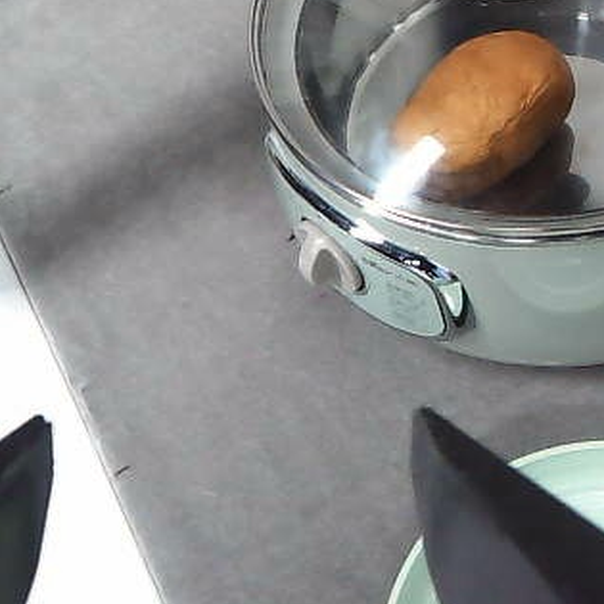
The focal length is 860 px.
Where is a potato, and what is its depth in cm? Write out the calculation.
Pixel: (495, 96)
Opposite edges: (433, 161), (551, 43)
Size in the image = √((551 - 433)² + (161 - 43)²) = 167 px
Actual size ≈ 7.4 cm
Distance from the camera = focal length × actual size / size in the image = 860 × 7.4 / 167 = 38.1 cm
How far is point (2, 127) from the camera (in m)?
0.618
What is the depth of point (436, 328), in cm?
36.8
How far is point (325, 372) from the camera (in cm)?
45.0
